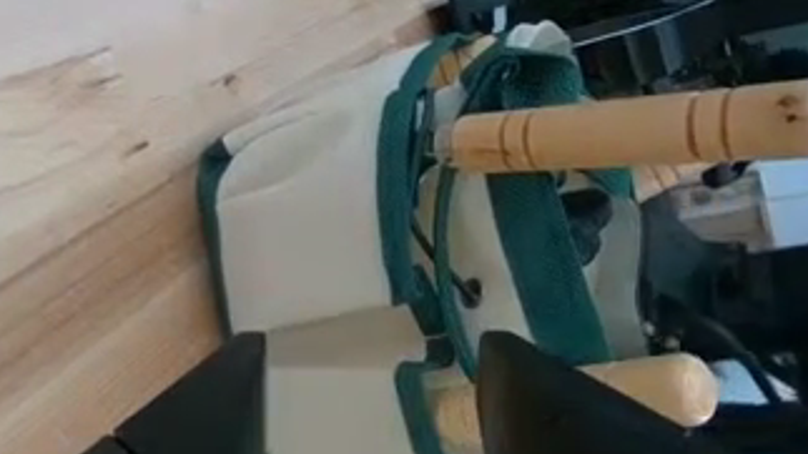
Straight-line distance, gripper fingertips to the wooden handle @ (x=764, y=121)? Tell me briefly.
I'd put it at 12.9 centimetres.
